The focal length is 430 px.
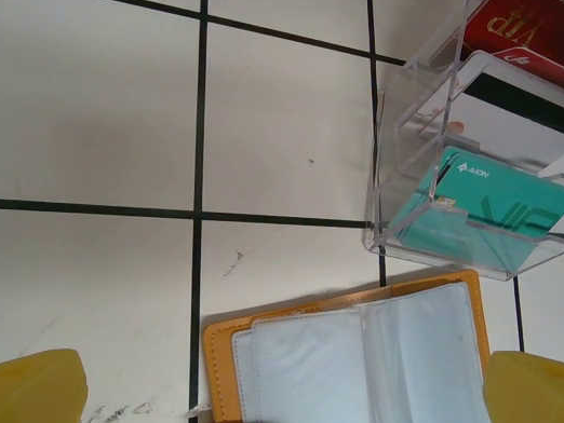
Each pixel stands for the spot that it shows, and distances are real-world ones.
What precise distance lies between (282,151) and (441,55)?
3.59 inches

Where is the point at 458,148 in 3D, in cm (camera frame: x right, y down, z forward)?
(8.2, -2.9, 19.8)

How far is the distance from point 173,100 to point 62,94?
4.7cm

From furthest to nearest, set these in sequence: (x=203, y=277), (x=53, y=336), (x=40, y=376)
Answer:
(x=203, y=277) > (x=53, y=336) > (x=40, y=376)

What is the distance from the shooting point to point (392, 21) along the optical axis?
26.0 cm

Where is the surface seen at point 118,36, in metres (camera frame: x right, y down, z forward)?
(-0.075, -0.080, 0.193)

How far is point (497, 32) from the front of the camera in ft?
0.68

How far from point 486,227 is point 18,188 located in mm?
211

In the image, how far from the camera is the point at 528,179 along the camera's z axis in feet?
0.70

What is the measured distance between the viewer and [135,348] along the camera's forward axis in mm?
175

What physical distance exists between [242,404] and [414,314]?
0.10 metres

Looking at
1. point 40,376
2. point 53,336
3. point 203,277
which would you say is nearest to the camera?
point 40,376

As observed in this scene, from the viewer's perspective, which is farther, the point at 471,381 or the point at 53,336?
the point at 471,381

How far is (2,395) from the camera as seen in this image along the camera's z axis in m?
0.07

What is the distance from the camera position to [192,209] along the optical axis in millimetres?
194

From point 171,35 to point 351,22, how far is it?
0.11 metres

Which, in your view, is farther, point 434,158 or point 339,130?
point 339,130

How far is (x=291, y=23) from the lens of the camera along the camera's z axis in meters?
0.23

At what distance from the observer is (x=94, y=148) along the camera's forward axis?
182mm

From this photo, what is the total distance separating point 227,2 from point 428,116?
11.6 centimetres

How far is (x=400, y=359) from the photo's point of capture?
0.692ft

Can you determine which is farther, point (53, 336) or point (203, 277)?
point (203, 277)

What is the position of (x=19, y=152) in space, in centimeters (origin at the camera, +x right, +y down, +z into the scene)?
(-10.6, -2.4, 17.0)
